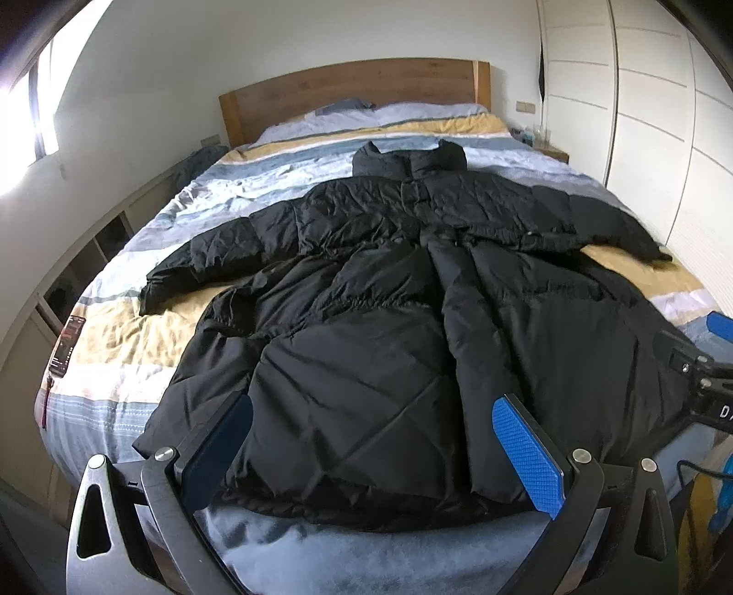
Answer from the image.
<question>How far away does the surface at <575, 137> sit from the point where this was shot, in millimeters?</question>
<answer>Roughly 1243 mm from the viewpoint.</answer>
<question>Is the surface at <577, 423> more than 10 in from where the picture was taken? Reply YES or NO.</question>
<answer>NO</answer>
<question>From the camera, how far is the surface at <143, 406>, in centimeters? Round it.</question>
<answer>Around 27 cm.</answer>
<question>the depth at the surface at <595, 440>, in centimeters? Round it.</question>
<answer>14 cm, roughly.</answer>
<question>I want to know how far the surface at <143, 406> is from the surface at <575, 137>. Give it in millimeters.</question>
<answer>They're about 2326 mm apart.</answer>
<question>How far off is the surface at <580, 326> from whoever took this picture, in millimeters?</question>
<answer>Looks like 217 mm.</answer>
